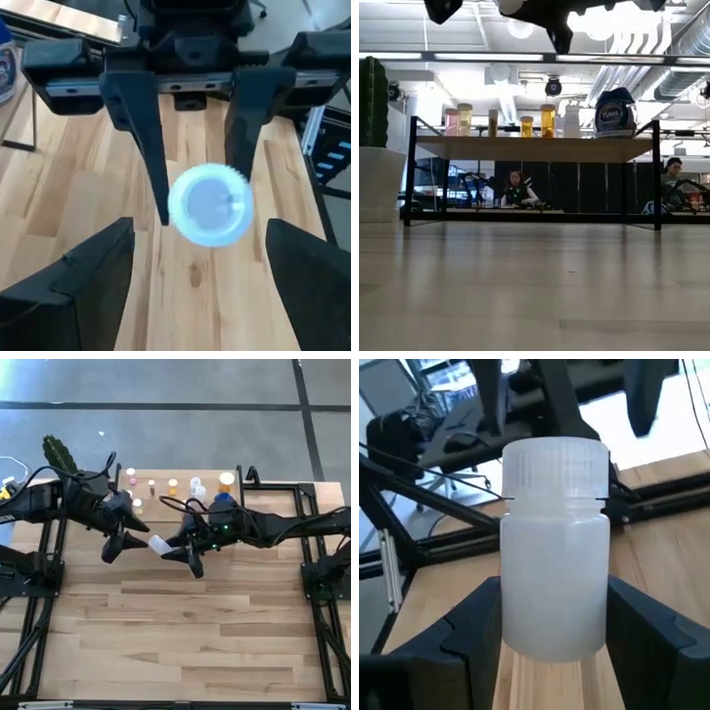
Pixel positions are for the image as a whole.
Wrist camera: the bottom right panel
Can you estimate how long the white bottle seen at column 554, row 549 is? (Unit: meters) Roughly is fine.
That's around 0.06 m.
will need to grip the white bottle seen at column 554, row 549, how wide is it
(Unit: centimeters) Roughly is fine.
I'd put it at 3 cm.
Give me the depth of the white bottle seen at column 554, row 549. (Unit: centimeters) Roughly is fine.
Roughly 9 cm.
